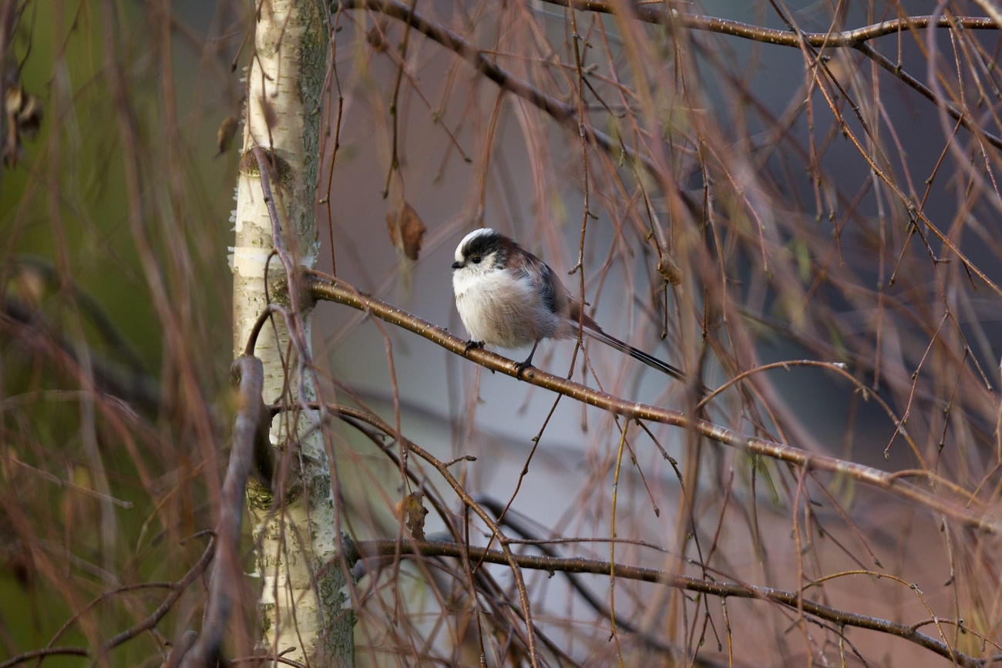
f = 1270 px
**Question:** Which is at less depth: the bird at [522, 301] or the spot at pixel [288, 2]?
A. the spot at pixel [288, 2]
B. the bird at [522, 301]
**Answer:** A

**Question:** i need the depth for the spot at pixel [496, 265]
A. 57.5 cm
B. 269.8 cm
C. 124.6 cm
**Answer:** A

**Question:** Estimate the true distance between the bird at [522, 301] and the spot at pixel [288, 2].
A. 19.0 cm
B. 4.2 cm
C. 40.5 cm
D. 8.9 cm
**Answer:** A

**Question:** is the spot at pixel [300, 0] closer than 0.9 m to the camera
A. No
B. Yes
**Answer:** B

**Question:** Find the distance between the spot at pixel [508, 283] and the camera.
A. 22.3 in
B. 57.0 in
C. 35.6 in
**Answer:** A

